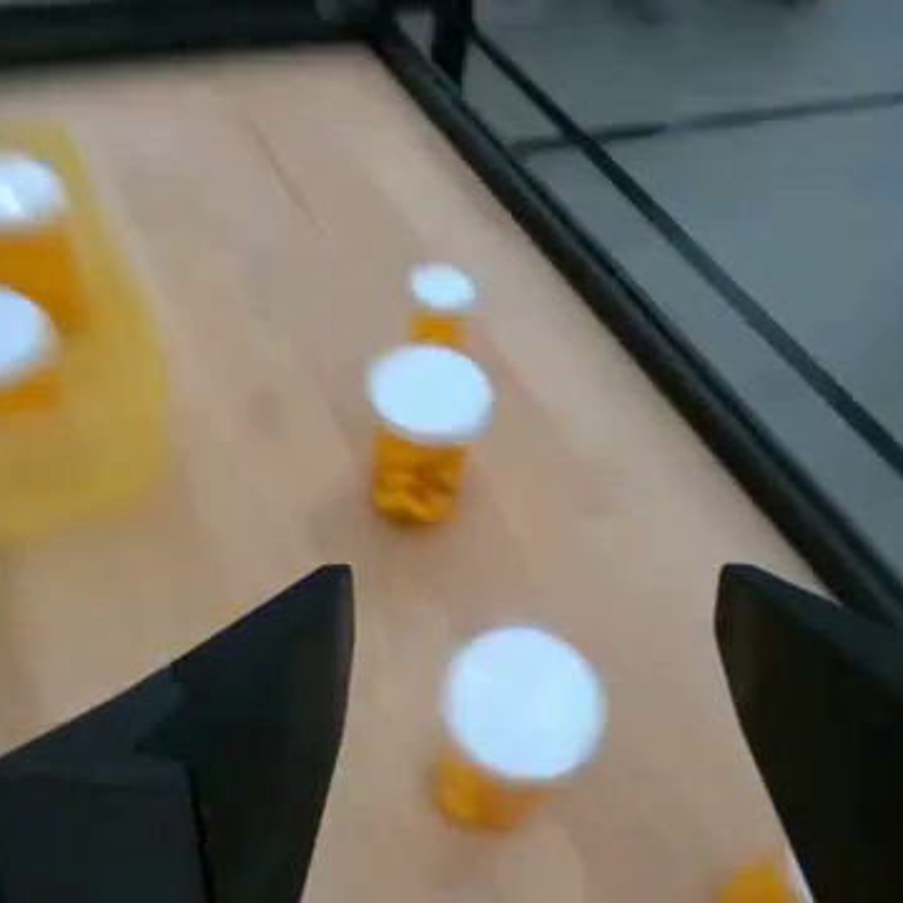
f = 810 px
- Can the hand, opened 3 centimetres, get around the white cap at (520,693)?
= No
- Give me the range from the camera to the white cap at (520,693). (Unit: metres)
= 0.227
